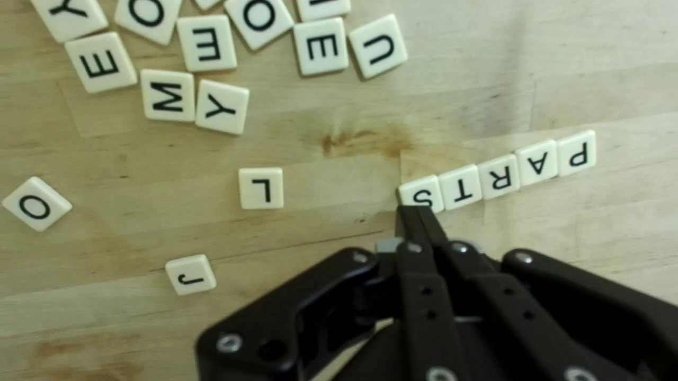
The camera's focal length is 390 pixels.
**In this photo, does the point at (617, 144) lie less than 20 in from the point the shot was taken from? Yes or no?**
yes

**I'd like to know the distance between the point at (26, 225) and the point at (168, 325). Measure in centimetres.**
around 7.9 cm

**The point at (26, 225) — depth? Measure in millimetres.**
around 170 mm

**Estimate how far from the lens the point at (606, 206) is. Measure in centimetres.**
around 20.1 cm

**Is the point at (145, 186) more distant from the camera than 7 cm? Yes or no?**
yes

